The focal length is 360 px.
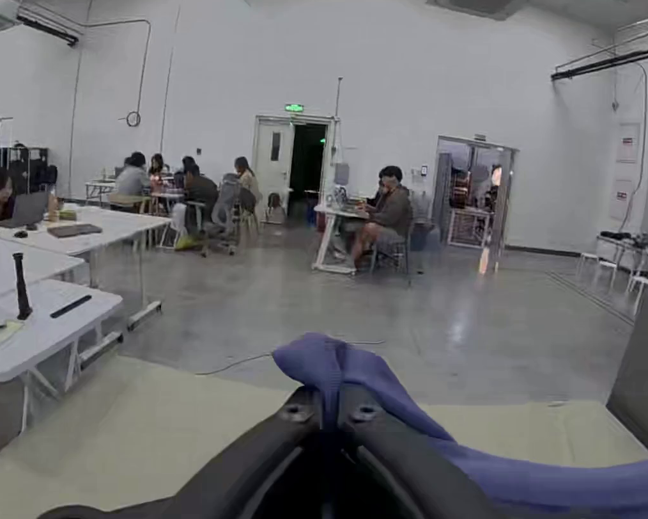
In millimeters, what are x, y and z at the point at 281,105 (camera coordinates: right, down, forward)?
(-807, -2890, 6407)

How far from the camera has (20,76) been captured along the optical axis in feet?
20.46

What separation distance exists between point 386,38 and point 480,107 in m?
2.27

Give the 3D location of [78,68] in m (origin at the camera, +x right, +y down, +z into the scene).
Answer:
(-5.596, -4.171, 6.226)

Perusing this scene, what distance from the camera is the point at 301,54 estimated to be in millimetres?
6140

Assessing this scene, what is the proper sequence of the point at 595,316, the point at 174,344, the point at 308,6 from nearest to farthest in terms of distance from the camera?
the point at 174,344
the point at 595,316
the point at 308,6

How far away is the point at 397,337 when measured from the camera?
113.65 inches

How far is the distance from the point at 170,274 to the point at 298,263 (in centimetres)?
168.6

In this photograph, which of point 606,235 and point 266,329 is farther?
point 606,235

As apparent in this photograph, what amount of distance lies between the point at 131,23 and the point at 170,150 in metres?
3.11

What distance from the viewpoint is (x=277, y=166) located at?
6.78 metres

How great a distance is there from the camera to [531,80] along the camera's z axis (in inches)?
236.48

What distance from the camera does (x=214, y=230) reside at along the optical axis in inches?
175.42

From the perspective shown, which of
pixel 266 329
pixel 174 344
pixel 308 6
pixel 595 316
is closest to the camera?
pixel 174 344

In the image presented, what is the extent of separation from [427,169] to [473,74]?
7.071 ft

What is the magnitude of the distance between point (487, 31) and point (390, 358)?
22.161ft

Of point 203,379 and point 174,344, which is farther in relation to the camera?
point 174,344

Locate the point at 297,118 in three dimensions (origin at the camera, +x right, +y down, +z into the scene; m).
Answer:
(-0.501, -2.640, 6.459)

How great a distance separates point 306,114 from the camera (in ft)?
21.13

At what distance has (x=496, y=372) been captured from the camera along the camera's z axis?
7.838ft

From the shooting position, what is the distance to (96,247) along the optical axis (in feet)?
5.64

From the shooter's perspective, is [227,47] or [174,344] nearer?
[174,344]

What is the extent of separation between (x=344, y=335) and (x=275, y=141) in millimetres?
4888
